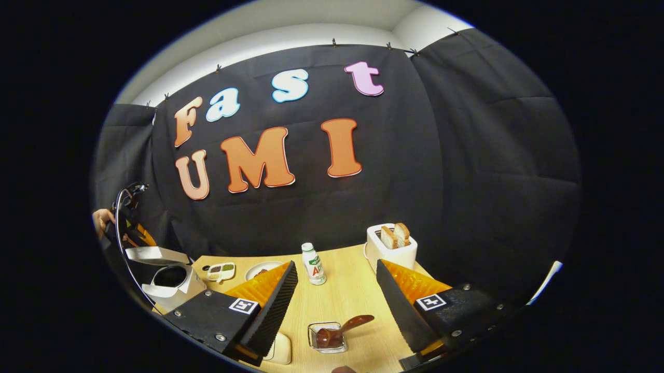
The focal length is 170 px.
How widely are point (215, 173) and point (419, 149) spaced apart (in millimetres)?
1075

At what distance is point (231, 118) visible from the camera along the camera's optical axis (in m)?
0.656

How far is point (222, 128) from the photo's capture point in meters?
0.661

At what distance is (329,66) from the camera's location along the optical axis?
647 mm

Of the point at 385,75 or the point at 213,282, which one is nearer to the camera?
the point at 213,282

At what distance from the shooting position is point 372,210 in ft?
2.634

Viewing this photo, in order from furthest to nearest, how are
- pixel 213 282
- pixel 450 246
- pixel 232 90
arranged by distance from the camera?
pixel 450 246 → pixel 232 90 → pixel 213 282

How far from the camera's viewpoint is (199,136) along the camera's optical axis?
64.9cm

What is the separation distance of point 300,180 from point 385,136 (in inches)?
18.57

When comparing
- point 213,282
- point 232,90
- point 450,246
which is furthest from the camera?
point 450,246

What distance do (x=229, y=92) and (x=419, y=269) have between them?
50.24 inches

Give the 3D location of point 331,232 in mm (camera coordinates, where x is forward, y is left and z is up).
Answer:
(809, 12, -243)

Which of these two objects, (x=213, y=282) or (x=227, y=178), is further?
(x=227, y=178)

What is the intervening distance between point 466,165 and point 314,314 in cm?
89.6

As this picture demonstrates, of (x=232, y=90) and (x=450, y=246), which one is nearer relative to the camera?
(x=232, y=90)

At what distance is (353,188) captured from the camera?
0.775 metres

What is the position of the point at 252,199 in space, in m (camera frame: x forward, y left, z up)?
(0.747, 0.397, -0.057)

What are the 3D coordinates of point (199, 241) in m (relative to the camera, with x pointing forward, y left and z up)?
(0.741, 0.842, -0.368)

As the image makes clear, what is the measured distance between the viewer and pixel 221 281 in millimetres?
502

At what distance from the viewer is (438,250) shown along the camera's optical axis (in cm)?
80.6

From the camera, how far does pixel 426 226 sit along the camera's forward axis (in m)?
0.839

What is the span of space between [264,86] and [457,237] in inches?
52.82

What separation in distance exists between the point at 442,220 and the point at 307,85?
108.3 centimetres
